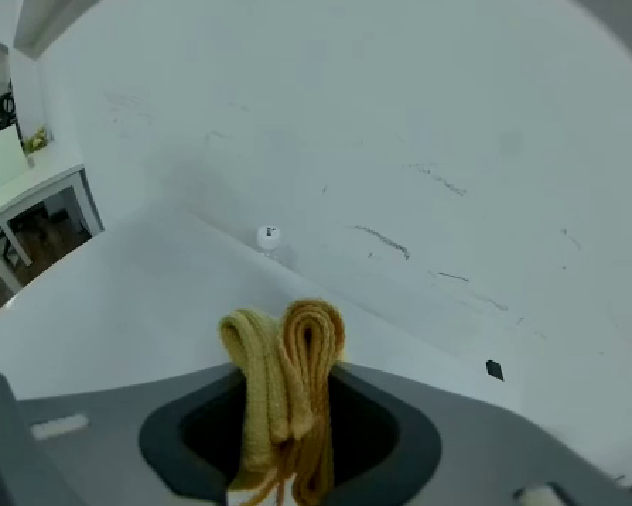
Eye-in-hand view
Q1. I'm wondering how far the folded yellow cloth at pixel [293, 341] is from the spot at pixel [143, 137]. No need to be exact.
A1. A straight line from the spot at pixel [143, 137] to the folded yellow cloth at pixel [293, 341] would be 21 in long.

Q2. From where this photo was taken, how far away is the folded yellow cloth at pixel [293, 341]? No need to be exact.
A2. The picture puts the folded yellow cloth at pixel [293, 341] at a depth of 3 in.

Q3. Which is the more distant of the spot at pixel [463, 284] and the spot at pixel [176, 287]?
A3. Between the spot at pixel [176, 287] and the spot at pixel [463, 284], the one that lies farther from the camera is the spot at pixel [463, 284].

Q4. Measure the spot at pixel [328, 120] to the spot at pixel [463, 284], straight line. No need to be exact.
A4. The spot at pixel [328, 120] and the spot at pixel [463, 284] are 10 in apart.

